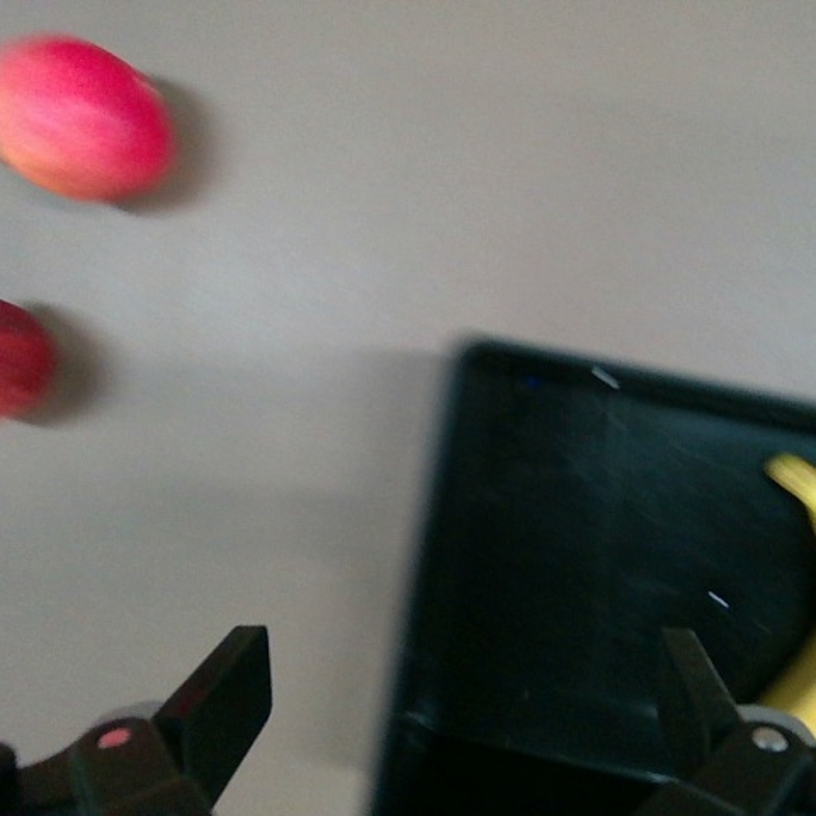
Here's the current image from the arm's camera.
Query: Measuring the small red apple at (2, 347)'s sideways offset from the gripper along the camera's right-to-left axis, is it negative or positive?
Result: positive
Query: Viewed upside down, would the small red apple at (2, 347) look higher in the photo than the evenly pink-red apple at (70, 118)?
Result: yes
